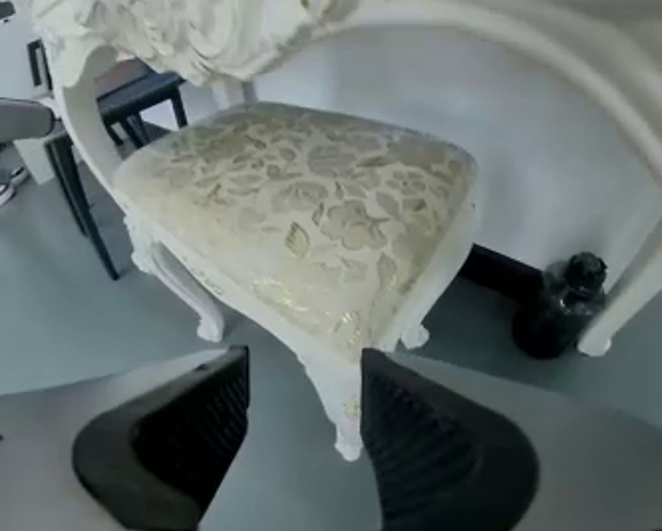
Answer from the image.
- deeper of the point at (144,98) and the point at (32,152): point at (32,152)
- the point at (513,114) depth value (m): 0.383
- Distance (the point at (144,98), the point at (132,398)) (m): 0.685
- the point at (434,380) or the point at (535,219) in front: point at (434,380)
